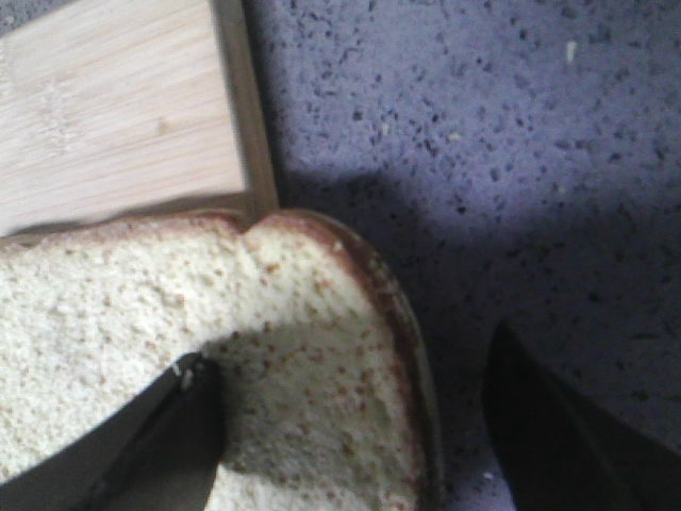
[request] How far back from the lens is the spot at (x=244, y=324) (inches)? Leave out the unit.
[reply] 4.8
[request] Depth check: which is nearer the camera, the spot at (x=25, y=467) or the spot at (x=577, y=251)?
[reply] spot at (x=577, y=251)
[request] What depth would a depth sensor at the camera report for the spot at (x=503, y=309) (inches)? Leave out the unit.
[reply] 5.2
